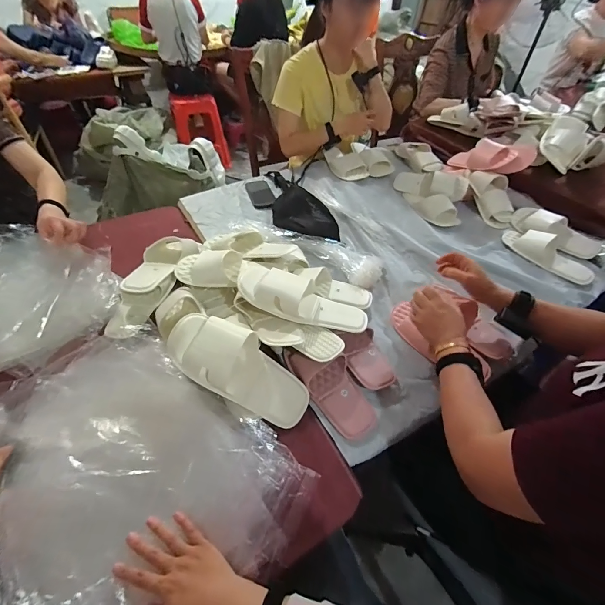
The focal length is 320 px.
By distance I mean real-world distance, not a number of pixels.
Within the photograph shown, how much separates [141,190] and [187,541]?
1.278m

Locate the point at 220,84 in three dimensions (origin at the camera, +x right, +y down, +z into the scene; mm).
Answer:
(-574, -1517, 2240)

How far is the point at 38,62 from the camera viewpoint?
73.61 inches

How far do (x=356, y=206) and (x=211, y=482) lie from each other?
0.824 meters

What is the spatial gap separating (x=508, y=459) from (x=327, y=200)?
0.836 metres

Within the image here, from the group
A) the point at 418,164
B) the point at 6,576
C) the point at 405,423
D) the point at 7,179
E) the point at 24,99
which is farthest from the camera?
the point at 24,99

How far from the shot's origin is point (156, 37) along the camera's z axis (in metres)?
1.861

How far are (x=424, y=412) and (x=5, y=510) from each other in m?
0.659

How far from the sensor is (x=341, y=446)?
21.71 inches

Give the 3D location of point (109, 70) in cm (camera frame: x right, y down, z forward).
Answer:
(-122.9, -148.2, 205.3)

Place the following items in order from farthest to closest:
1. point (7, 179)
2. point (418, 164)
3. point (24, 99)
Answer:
point (24, 99)
point (418, 164)
point (7, 179)

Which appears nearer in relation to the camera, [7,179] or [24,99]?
[7,179]

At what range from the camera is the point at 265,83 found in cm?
136.6

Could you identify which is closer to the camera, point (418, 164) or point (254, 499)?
point (254, 499)

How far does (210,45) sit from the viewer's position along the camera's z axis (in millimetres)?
2179

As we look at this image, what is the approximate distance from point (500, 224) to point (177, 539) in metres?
1.035

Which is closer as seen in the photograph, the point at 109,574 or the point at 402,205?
the point at 109,574

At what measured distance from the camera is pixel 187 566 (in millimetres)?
415

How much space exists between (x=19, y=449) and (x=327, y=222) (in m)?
0.783

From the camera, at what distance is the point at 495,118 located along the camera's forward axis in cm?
102.9

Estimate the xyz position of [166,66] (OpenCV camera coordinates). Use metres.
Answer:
(-0.830, -1.438, 1.962)

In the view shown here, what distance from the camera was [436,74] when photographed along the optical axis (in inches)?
51.77

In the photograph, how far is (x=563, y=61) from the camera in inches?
61.85
